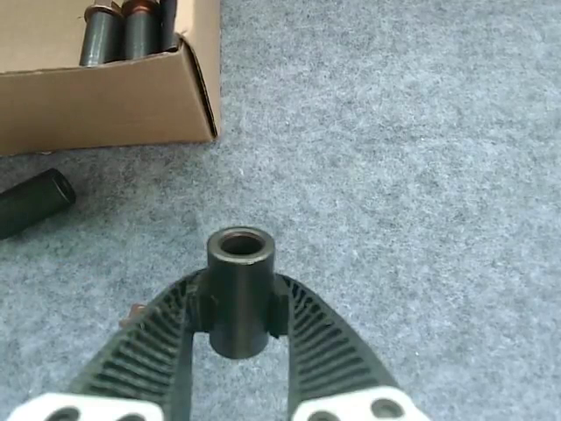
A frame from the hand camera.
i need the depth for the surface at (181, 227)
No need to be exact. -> 184 mm
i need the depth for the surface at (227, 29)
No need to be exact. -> 219 mm
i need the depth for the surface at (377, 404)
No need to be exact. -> 76 mm
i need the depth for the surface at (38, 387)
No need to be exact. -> 160 mm
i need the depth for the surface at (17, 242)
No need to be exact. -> 183 mm
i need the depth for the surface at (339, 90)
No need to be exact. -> 205 mm
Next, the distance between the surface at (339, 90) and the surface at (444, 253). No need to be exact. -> 96 mm
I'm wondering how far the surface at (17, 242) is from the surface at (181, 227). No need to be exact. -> 76 mm
